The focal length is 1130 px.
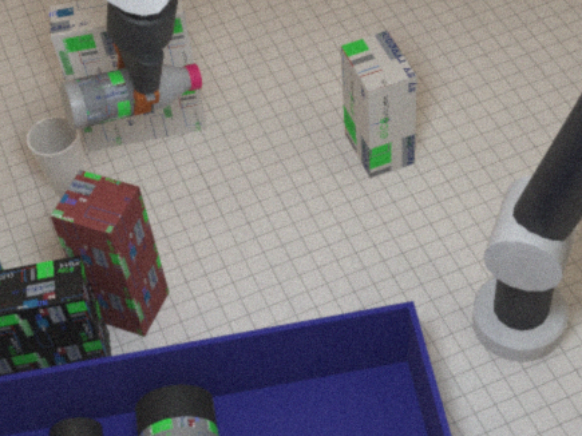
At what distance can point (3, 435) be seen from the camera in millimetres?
1310

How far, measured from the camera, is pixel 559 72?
1.602m

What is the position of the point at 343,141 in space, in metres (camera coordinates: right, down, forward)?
(0.072, -0.105, 1.554)

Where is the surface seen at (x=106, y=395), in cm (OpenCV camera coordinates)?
(-20.9, 20.1, 127.9)

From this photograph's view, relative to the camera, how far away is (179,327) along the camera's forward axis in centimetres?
139.0

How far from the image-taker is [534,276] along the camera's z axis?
119.5 centimetres

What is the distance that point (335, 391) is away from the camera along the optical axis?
131.6 cm

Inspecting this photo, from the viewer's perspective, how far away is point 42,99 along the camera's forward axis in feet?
5.396

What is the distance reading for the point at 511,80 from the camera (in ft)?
5.249

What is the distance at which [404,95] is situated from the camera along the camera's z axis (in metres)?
1.408

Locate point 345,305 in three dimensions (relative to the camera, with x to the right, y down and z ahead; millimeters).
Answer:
(67, 108, 1391)

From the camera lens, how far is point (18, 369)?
1.309m
